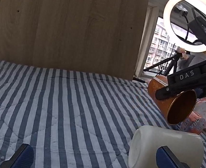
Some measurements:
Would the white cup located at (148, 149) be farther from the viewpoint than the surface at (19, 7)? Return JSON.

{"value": false}

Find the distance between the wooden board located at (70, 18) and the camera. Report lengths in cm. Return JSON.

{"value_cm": 45.8}

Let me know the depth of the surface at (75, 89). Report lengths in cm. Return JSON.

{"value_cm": 37.8}

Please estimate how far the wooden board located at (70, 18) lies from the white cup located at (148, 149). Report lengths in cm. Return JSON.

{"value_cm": 45.2}

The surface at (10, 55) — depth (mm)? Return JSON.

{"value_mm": 442}

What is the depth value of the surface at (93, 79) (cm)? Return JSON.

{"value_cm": 45.7}

